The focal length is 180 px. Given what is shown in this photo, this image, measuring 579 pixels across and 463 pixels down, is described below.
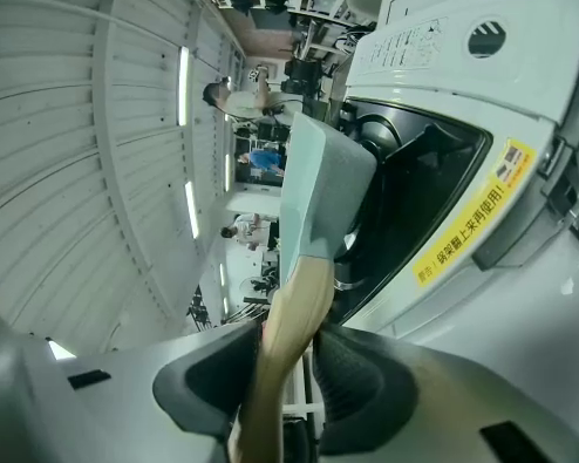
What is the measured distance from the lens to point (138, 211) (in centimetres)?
219.6

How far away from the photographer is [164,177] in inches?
108.90

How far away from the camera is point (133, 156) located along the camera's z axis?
1865 mm

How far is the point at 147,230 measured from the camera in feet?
8.02

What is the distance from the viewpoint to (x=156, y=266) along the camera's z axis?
2.76 meters

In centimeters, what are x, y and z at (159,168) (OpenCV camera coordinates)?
(-225.4, -112.3, 257.5)

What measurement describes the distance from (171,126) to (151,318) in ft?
11.83

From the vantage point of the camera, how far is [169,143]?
2.67 m

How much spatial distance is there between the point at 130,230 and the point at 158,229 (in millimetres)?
962

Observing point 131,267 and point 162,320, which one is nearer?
point 131,267

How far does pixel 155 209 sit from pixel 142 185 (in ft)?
1.76

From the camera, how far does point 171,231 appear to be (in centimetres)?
325.6

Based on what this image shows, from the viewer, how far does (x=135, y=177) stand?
2.01m

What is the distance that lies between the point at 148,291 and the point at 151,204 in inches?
60.15

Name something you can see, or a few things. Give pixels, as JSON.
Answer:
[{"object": "yellow sticker", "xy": [477, 217]}]

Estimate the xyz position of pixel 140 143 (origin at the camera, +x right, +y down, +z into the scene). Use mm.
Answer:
(-2158, -1298, 1944)

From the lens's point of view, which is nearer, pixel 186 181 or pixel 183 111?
pixel 183 111
